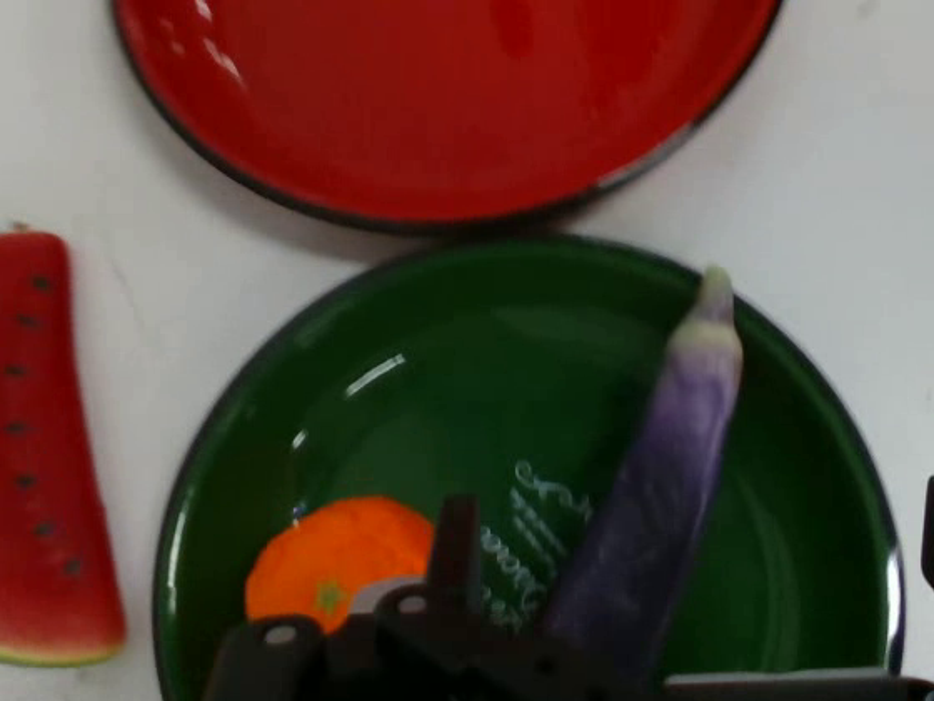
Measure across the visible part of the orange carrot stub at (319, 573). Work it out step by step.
True size ≈ 5.5 cm
Opposite edges: (248, 616), (419, 513)
Apparent size = √((419 − 248)² + (616 − 513)²) = 200 px
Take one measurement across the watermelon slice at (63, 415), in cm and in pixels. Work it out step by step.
True size ≈ 14.2 cm
Opposite edges: (63, 242), (63, 665)
Apparent size = 665 − 242 = 423 px
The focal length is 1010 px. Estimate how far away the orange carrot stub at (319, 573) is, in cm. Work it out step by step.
Distance from the camera = focal length × true size ÷ apparent size = 1010 × 5.5 ÷ 200 = 27.8 cm
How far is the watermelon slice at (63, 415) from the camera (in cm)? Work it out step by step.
Distance from the camera = focal length × true size ÷ apparent size = 1010 × 14.2 ÷ 423 = 33.9 cm
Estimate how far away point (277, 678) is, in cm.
11.8
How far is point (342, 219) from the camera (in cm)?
32.6
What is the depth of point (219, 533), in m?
0.316
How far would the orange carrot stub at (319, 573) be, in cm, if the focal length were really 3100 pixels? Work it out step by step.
Distance from the camera = focal length × true size ÷ apparent size = 3100 × 5.5 ÷ 200 = 85.2 cm
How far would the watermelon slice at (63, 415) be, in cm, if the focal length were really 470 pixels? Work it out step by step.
Distance from the camera = focal length × true size ÷ apparent size = 470 × 14.2 ÷ 423 = 15.8 cm
